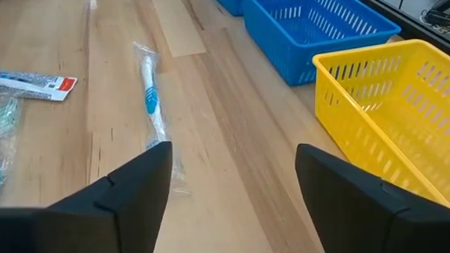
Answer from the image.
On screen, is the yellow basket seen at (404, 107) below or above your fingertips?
above
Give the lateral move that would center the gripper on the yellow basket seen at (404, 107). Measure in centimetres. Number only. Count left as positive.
-16.5
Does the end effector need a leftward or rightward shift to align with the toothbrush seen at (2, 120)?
left
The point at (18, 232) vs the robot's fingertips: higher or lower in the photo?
lower
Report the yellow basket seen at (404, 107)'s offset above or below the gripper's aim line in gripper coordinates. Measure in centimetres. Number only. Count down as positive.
3.8
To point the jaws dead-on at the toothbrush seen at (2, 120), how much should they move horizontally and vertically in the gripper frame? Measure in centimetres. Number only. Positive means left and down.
19.7, 4.5
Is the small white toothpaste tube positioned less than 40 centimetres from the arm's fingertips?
yes
